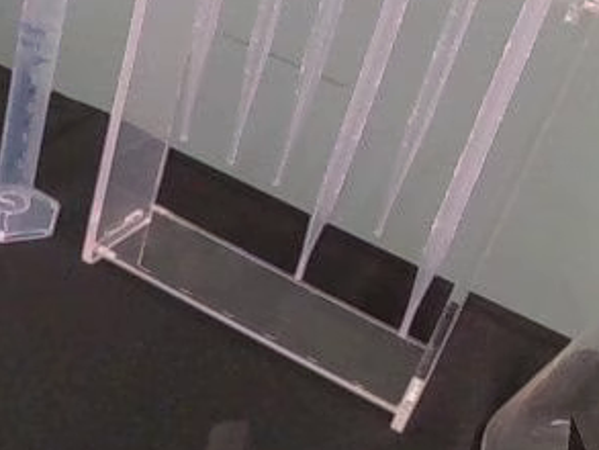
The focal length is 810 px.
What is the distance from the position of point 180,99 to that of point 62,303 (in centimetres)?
9.7

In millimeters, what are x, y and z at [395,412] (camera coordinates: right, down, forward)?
(39, 75, 330)

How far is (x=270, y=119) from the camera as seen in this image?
0.675 meters

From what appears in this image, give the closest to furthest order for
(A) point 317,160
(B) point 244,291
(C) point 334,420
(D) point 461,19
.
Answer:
(D) point 461,19, (C) point 334,420, (B) point 244,291, (A) point 317,160

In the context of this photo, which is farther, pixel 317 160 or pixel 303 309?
pixel 317 160

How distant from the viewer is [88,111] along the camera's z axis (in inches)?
18.45

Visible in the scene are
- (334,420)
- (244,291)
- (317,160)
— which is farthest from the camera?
(317,160)

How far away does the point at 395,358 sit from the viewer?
35.4 cm

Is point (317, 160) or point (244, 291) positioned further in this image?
point (317, 160)

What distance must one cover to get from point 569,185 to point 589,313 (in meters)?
0.117

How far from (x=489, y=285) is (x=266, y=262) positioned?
0.373 metres

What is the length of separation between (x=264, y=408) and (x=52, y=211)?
138mm

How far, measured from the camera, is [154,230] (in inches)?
14.95

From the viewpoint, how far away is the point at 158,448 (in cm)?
28.8

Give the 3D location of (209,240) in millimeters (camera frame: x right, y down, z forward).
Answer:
(-42, 7, 385)

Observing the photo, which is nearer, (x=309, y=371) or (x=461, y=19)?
(x=461, y=19)

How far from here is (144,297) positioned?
351mm

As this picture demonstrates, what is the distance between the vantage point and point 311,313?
0.365 meters

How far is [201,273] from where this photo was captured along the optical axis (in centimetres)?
36.6

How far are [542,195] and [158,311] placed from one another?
40.6cm

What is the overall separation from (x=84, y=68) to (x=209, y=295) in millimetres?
509

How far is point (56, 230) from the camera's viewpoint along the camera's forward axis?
0.371 meters

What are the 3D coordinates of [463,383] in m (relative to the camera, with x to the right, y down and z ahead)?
(0.073, 0.070, 0.360)
